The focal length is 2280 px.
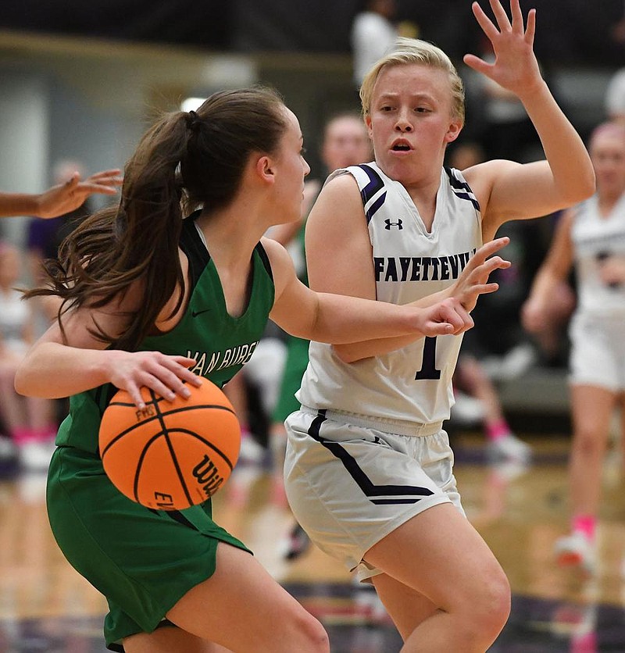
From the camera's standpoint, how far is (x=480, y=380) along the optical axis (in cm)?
2048

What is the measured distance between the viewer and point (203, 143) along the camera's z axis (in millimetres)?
5516

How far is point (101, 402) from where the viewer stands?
5301 millimetres

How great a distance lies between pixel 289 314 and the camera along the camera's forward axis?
597 centimetres

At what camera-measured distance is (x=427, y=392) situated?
6.21m

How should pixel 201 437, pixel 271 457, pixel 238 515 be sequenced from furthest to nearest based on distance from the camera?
pixel 271 457 > pixel 238 515 > pixel 201 437

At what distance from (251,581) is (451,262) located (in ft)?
4.43

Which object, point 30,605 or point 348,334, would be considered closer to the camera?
point 348,334

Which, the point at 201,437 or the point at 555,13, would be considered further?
the point at 555,13

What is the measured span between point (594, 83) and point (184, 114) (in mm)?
19895

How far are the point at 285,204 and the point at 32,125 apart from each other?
2068 centimetres

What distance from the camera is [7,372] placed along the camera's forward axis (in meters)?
19.1

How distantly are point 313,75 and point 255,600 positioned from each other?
2052 cm

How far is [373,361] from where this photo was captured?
243 inches

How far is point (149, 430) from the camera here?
4.73 meters

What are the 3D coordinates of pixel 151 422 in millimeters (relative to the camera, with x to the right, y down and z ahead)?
(-333, 200, 4730)

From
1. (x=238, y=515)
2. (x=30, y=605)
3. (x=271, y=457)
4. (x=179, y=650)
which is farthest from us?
(x=271, y=457)

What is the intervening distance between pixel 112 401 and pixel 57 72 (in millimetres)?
21749

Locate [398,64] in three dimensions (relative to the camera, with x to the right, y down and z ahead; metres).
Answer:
(0.24, -0.72, 6.25)

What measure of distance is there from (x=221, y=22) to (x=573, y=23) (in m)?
3.50

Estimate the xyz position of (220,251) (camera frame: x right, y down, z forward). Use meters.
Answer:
(-0.22, -0.18, 5.55)

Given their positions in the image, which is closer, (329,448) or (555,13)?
(329,448)

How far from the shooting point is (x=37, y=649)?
873 cm
